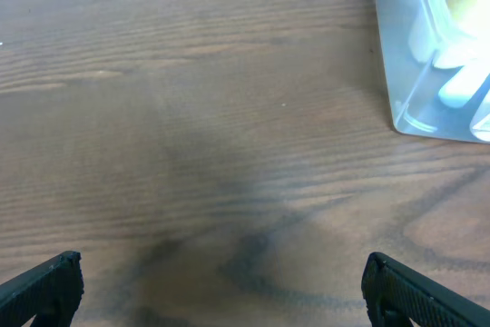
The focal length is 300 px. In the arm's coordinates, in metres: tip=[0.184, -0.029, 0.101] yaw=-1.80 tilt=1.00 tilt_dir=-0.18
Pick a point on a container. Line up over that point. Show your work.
Container: pixel (443, 36)
Where the gripper would land: (227, 304)
Error right in the image ≈ 0.127 m
Error up in the image ≈ 0.129 m
Image right, in the arm's axes = (cos(yaw), sin(yaw)) = (cos(-1.80), sin(-1.80)) = (-0.227, -0.974)
Image up, in the arm's axes = (-sin(yaw), cos(yaw)) = (0.974, -0.227)
Move = error right · image right + error up · image up = 0.127 · (-0.227, -0.974) + 0.129 · (0.974, -0.227) = (0.097, -0.153) m
New position = tip + move = (0.184, -0.029) + (0.097, -0.153) = (0.281, -0.182) m
Length of the move = √(0.097² + (-0.153)²) = 0.181 m
Lined up to begin with (within 0.02 m)? 0.181 ≥ 0.02, so no
